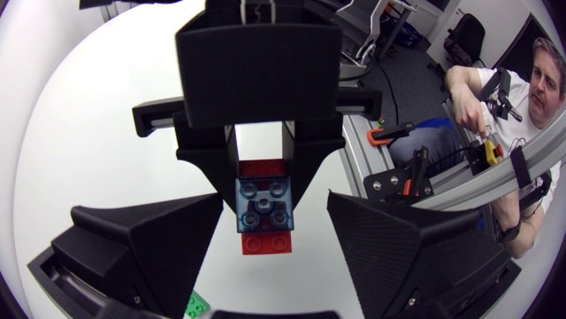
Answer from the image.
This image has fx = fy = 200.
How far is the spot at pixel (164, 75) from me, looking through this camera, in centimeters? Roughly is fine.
37 centimeters.
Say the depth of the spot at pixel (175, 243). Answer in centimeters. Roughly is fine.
6 centimeters.
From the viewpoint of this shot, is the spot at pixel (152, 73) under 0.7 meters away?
Yes.
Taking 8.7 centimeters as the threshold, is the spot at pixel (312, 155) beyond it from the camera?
Yes.
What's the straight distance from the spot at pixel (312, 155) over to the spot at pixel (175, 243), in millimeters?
83 millimeters.
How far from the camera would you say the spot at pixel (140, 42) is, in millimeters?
412 millimeters.
